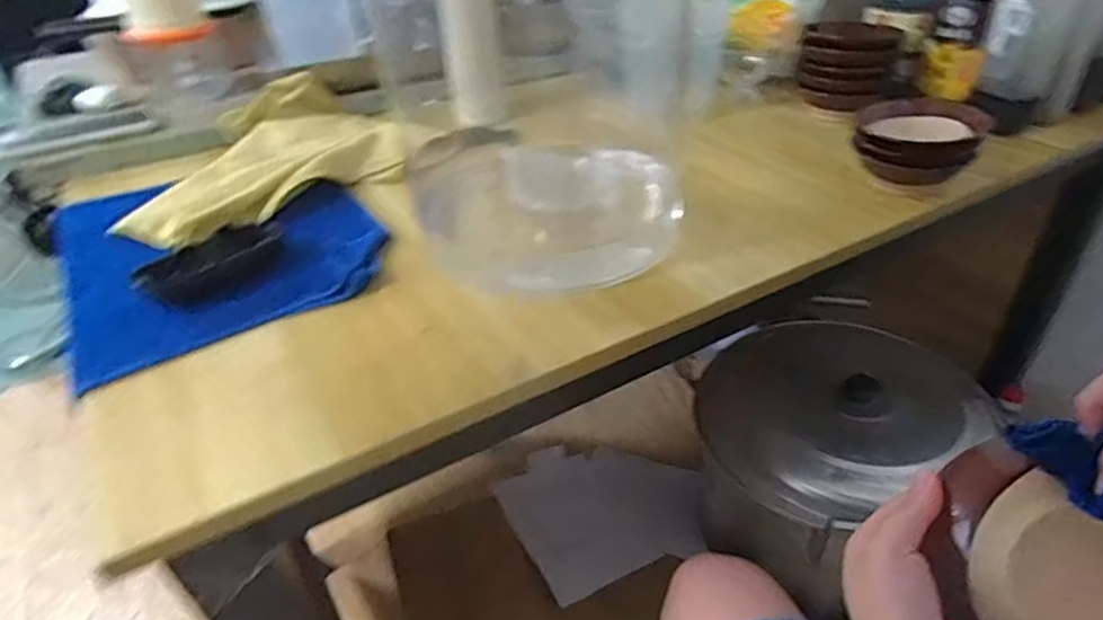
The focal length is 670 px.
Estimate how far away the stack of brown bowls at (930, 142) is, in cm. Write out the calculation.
Opposite edges: (852, 135), (987, 135)
Physical size ≈ 13.4 cm
Size in the image = 987 − 852 = 135 px
Distance from the camera = focal length × physical size ÷ size in the image = 670 × 13.4 ÷ 135 = 66.5 cm
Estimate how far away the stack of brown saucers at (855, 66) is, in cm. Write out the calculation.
Opposite edges: (795, 65), (896, 65)
Physical size ≈ 12.3 cm
Size in the image = 896 − 795 = 101 px
Distance from the camera = focal length × physical size ÷ size in the image = 670 × 12.3 ÷ 101 = 81.6 cm
